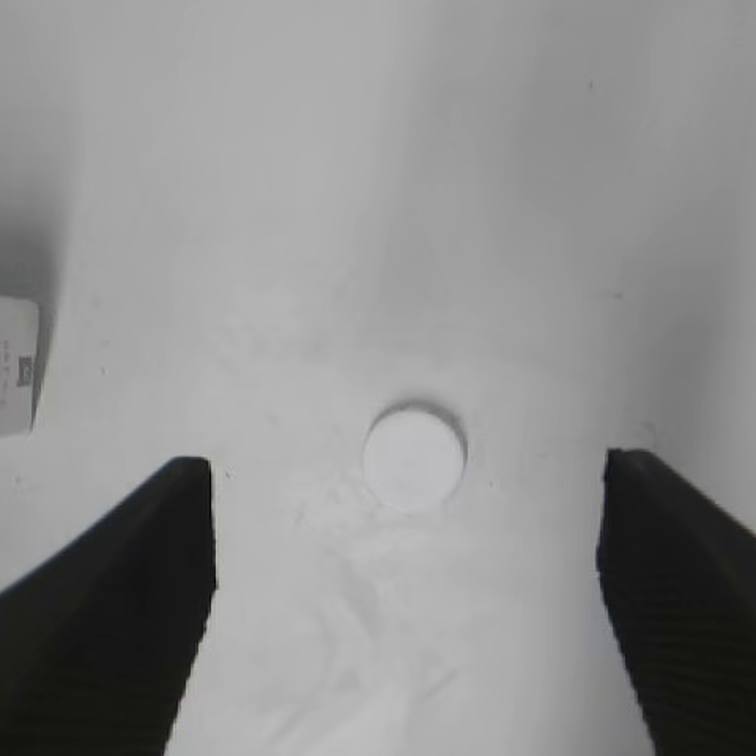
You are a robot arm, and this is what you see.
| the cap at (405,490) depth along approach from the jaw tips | 5.8in |
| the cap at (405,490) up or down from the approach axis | down |
